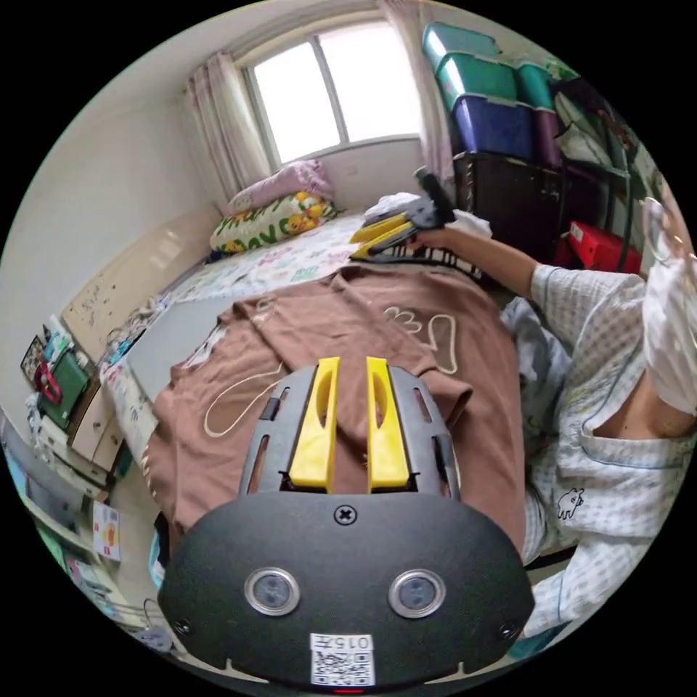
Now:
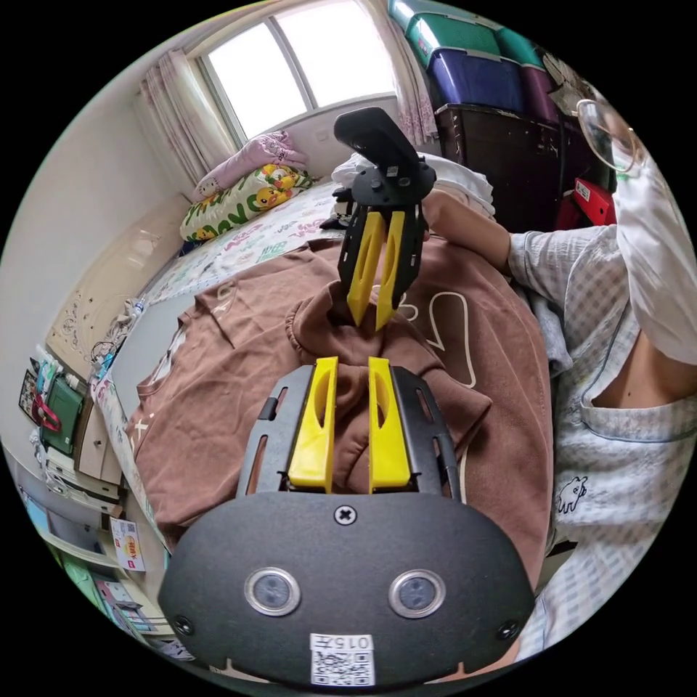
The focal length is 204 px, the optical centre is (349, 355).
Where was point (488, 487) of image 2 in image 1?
[472, 444]
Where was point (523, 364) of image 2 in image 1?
[499, 369]
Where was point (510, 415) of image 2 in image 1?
[486, 398]
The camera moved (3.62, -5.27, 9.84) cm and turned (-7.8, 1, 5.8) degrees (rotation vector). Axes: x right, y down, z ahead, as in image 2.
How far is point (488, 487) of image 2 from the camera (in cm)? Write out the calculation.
Match in image 1: (472, 444)
Lens distortion: too large to triangulate
Depth ~ 13.6 cm
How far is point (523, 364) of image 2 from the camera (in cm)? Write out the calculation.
Match in image 1: (499, 369)
Lens distortion: too large to triangulate
Depth ~ 19.0 cm
